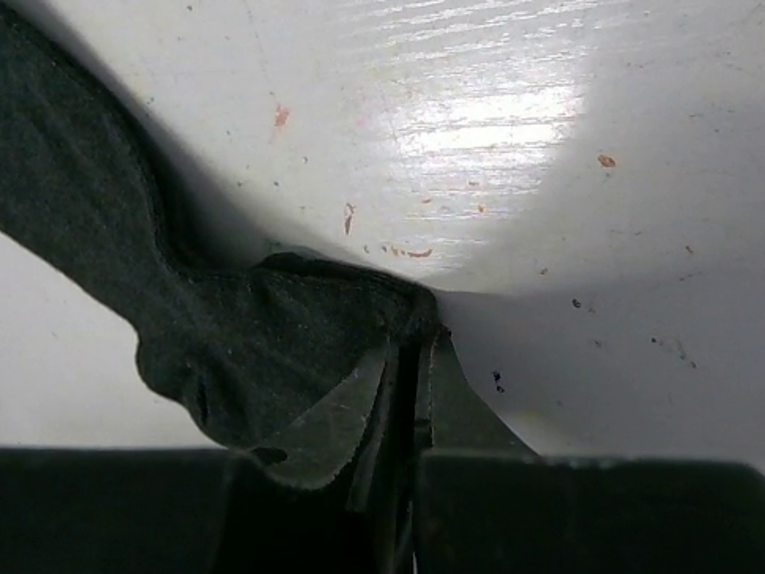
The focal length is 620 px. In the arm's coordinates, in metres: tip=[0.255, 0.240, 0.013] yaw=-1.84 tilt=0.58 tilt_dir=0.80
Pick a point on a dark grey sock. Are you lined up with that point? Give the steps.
Dark grey sock: pixel (22, 133)
Where the gripper would land: (422, 333)
Gap right in the image: about -0.131 m
Gap up in the image: about 0.029 m
Image right, in the arm's axes = (cos(yaw), sin(yaw)) = (cos(-1.84), sin(-1.84)) = (-0.266, -0.964)
Image up, in the arm's axes = (-sin(yaw), cos(yaw)) = (0.964, -0.266)
Move = gap right * image right + gap up * image up = -0.131 * (-0.266, -0.964) + 0.029 * (0.964, -0.266) = (0.063, 0.119) m
Target = tip + move = (0.255, 0.240) + (0.063, 0.119) = (0.318, 0.359) m
Distance to move = sqrt(0.063^2 + 0.119^2) = 0.135 m
Lined up (within 0.02 m)? 0.135 >= 0.02, so no
